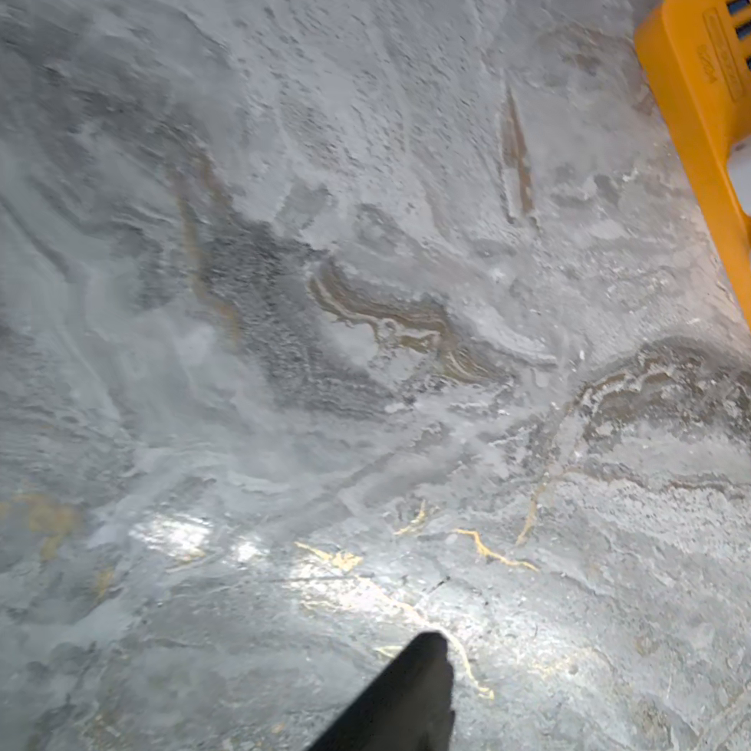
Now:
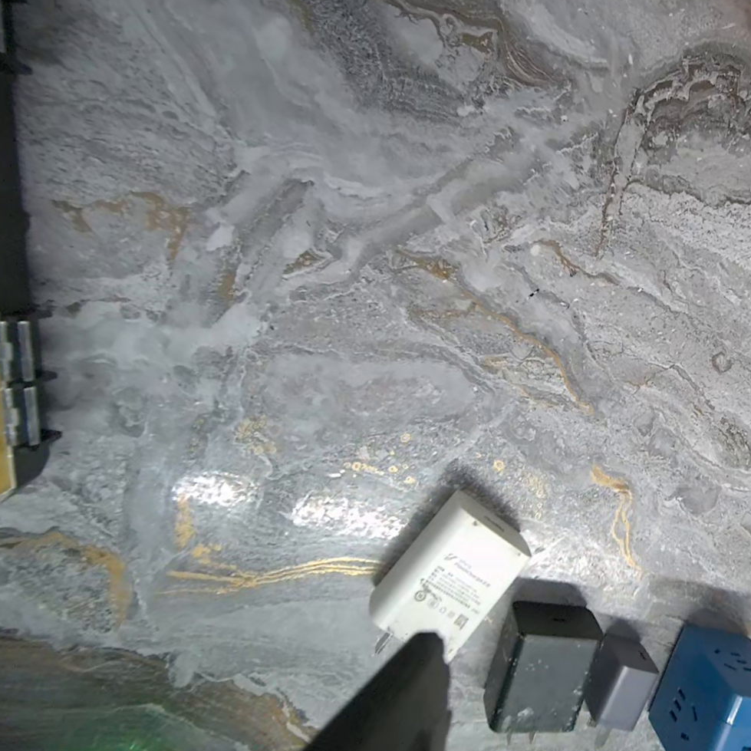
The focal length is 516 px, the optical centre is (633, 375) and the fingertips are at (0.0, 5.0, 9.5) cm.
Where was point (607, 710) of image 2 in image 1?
out of view
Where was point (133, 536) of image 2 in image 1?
out of view
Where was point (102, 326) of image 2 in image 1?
out of view
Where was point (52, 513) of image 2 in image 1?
out of view
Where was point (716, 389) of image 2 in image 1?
[637, 671]
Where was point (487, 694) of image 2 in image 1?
out of view
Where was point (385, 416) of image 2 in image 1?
[256, 707]
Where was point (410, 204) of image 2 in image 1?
[319, 498]
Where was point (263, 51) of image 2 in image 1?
[182, 357]
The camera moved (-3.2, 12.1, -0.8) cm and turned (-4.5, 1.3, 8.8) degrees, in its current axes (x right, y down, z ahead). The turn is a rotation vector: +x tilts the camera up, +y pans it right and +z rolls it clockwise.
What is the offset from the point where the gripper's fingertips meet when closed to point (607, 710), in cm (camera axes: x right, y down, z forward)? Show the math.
Match in image 1: out of view, so can't triangulate
Estimated depth ≈ 28.0 cm
Right of the camera ≈ -1.4 cm
Down from the camera ≈ 17.1 cm
Offset = (right, down, depth) − fingertips = (-1.4, 17.1, 28.0) − (0.0, 5.0, 9.5) = (-1.4, 12.1, 18.5) cm
Would the fingertips close on that exact spot? no
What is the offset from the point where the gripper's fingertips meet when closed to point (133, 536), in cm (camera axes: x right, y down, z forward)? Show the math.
Match in image 1: out of view, so can't triangulate
Estimated depth ≈ 20.6 cm
Right of the camera ≈ -20.0 cm
Down from the camera ≈ 6.1 cm
Offset = (right, down, depth) − fingertips = (-20.0, 6.1, 20.6) − (0.0, 5.0, 9.5) = (-20.0, 1.1, 11.1) cm
Would the fingertips close on that exact spot? no
